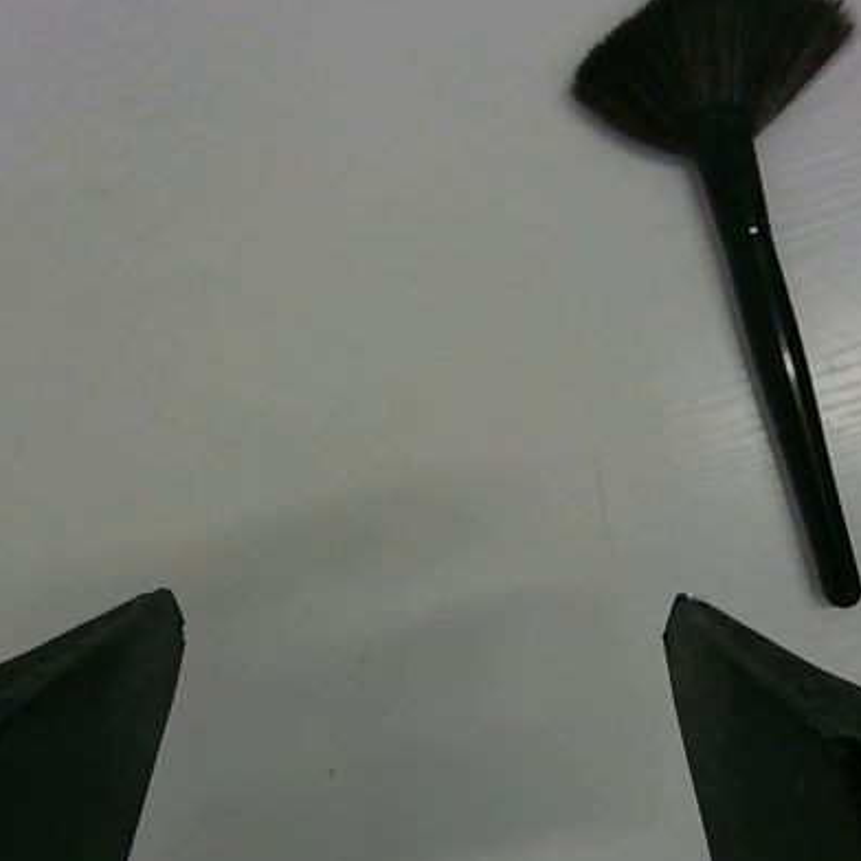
### If only the left half of the picture were kept, would the black fan brush at pixel <717, 66> be cropped out?
[A] yes
[B] no
A

### Would the NumPy slice img[:, img.shape[1] // 2:] include the black fan brush at pixel <717, 66>?
[A] no
[B] yes
B

